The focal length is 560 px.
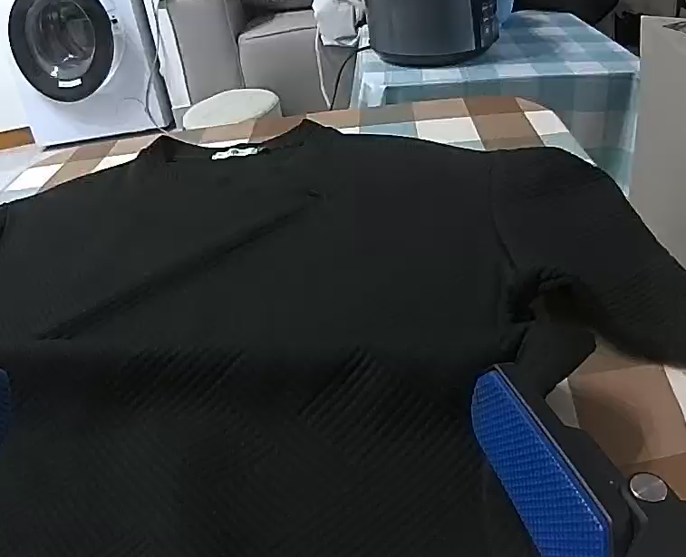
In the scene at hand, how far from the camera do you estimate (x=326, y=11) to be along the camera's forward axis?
153.2 cm

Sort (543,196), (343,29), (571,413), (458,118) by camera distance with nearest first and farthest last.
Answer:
(571,413)
(543,196)
(458,118)
(343,29)

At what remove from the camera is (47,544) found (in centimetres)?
23.0

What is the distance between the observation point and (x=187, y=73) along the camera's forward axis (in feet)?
5.591

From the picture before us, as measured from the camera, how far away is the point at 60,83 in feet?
6.414

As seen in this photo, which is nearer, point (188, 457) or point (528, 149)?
point (188, 457)

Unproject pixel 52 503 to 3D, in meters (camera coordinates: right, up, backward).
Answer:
(-0.149, -0.128, -0.251)

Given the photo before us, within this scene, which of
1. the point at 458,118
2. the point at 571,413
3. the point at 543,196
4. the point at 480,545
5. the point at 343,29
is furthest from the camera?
the point at 343,29

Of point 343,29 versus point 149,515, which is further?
point 343,29

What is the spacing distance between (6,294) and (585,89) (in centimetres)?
104.5

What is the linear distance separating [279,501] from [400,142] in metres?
0.394

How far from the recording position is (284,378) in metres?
0.310

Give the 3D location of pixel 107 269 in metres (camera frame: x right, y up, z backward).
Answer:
(-0.198, 0.005, -0.435)

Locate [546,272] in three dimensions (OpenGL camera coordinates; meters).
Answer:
(0.134, 0.001, -0.344)

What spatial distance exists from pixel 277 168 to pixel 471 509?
40.3cm

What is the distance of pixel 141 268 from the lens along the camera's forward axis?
42.8 cm

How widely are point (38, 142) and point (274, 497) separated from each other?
2.423m

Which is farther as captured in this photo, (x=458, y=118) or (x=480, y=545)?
(x=458, y=118)

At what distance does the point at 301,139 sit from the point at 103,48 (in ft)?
5.533

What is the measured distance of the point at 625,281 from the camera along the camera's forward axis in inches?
13.74

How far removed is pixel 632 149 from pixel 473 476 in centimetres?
103.0

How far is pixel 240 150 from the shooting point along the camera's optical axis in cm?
61.0

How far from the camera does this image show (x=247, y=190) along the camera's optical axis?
0.520 meters
